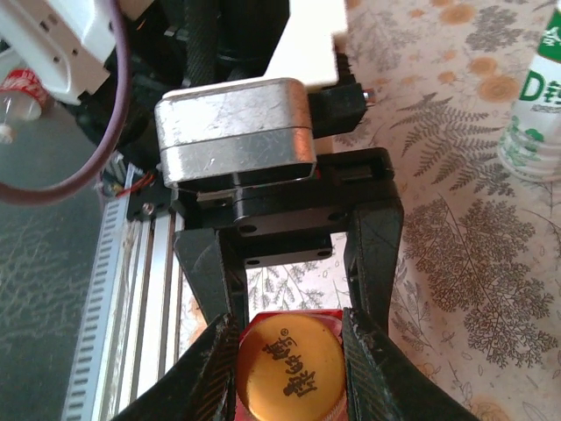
lens-to-point at [450, 254] distance - 303 mm
the point at [276, 203] camera depth - 144 mm
distance camera to the point at [233, 276] - 161 mm
depth at the point at [125, 293] - 393 mm
the white bottle located at [536, 105] depth from viewpoint - 249 mm
foreground pick, the point at [199, 166] vs the point at [450, 26] - the point at [199, 166]
depth of the point at [498, 358] - 256 mm
distance between the point at [450, 254] and the white bottle located at [536, 105] - 134 mm
